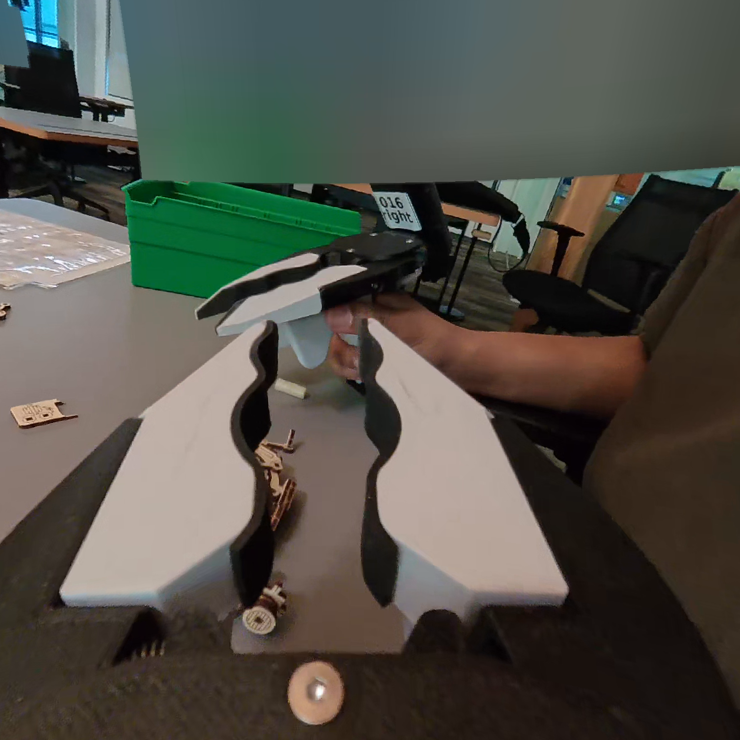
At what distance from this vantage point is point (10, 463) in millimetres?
235

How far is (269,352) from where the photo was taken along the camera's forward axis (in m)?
0.121

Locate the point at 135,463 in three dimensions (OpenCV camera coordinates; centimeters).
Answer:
(-4.2, 1.6, 8.0)

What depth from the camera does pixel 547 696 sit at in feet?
0.171

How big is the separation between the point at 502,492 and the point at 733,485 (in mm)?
154

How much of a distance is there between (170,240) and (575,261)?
257.1 centimetres

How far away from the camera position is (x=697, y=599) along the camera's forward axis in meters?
0.189

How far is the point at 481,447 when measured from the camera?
0.090m

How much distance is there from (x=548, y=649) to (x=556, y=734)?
0.038 ft

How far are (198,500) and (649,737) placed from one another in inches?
2.50

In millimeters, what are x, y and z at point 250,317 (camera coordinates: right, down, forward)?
(-71, -31, 270)

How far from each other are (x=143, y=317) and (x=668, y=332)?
41.5 cm

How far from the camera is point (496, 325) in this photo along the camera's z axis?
11.267ft

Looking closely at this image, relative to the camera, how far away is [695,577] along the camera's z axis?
0.621ft

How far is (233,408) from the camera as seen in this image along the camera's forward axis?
9.4 cm

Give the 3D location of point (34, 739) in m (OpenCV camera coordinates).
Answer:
(-0.033, 0.036, 0.043)

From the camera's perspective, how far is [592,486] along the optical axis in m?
0.280
